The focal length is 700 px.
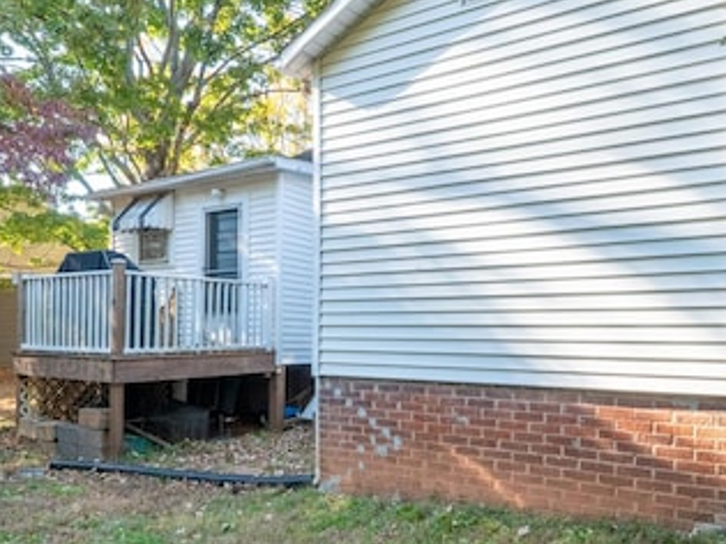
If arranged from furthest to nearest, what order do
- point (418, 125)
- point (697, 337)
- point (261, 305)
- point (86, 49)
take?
1. point (86, 49)
2. point (261, 305)
3. point (418, 125)
4. point (697, 337)

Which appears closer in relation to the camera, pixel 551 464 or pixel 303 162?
pixel 551 464

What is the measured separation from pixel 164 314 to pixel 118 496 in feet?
10.9

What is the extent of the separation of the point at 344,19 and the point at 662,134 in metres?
3.31

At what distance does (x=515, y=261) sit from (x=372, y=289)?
1.51 meters

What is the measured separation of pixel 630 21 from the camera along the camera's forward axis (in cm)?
533

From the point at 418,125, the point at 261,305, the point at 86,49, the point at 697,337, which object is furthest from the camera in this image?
the point at 86,49

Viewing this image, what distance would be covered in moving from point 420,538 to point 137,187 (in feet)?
30.5

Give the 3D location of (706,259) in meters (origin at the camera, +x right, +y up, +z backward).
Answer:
(2.43, 0.08, -4.84)

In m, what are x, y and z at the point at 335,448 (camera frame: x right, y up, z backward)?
(-0.26, -1.73, -6.80)

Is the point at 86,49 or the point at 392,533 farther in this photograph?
the point at 86,49

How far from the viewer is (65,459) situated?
8.77 meters

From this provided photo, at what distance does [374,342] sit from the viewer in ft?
21.8

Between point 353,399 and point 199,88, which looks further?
point 199,88

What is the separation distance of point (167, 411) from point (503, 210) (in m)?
6.35

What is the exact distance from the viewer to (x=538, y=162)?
5705mm

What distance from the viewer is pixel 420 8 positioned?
6521mm

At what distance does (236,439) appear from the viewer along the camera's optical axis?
992 centimetres

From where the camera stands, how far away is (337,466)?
6756 mm

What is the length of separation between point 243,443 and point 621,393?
5.83 meters

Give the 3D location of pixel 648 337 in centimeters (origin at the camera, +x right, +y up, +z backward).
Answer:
(211, -49, -504)

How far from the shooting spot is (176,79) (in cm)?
1575

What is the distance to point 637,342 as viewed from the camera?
5089mm
